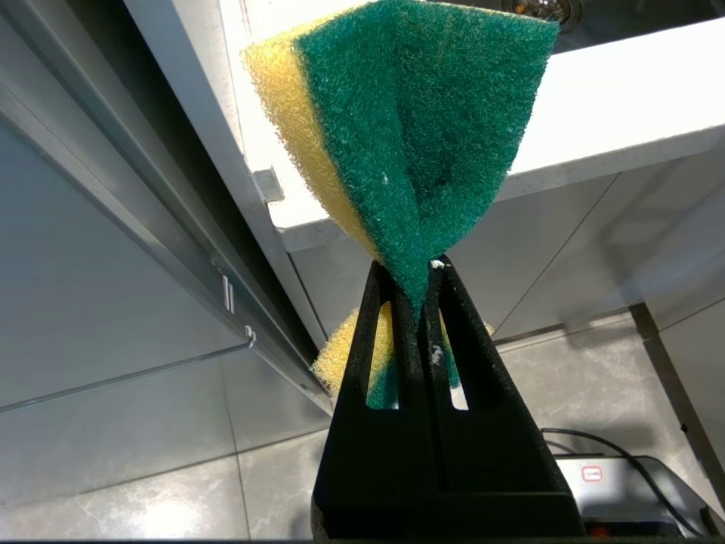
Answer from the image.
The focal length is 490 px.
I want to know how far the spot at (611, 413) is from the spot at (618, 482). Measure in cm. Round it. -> roughly 29 cm
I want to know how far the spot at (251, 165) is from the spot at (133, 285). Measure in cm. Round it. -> roughly 10 cm
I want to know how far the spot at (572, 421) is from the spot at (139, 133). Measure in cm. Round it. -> roughly 107 cm
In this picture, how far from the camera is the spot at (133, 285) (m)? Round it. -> About 0.27 m from the camera.
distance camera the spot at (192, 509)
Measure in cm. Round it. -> It's roughly 106 cm from the lens.
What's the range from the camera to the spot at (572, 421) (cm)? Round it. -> Somewhere near 105 cm.
